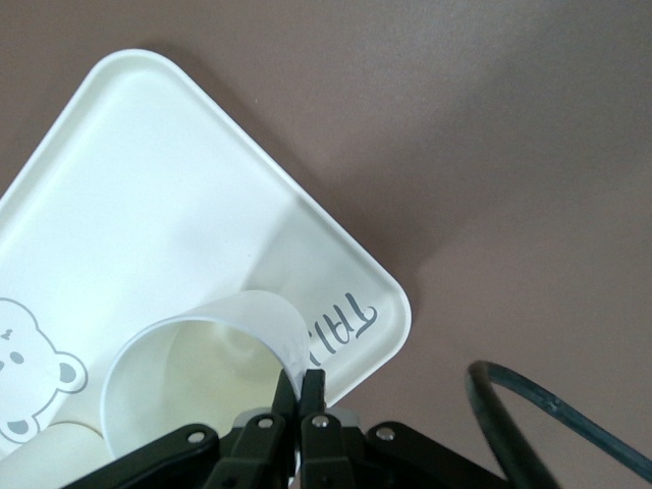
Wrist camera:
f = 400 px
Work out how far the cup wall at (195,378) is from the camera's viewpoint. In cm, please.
approx. 19.2 cm
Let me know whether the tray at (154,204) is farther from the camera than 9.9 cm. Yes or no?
yes
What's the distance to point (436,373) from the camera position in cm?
approx. 24.4 cm
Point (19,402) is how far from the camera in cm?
approx. 26.8 cm
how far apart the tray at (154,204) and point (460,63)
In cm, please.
approx. 18.1 cm
